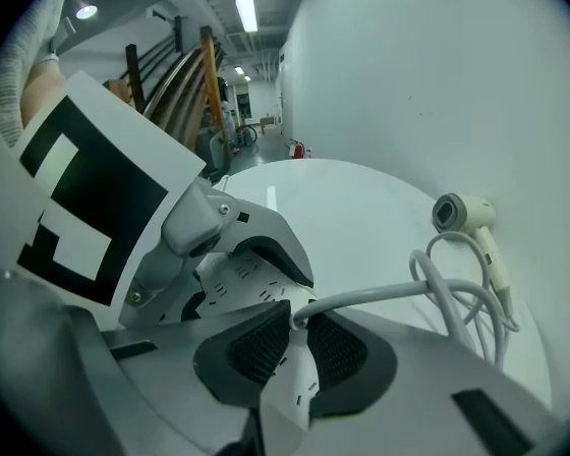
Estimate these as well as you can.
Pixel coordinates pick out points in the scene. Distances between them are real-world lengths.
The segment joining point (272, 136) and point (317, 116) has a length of 2.881 metres.
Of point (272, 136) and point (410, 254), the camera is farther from point (272, 136).
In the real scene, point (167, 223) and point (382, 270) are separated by 0.216 metres, point to point.
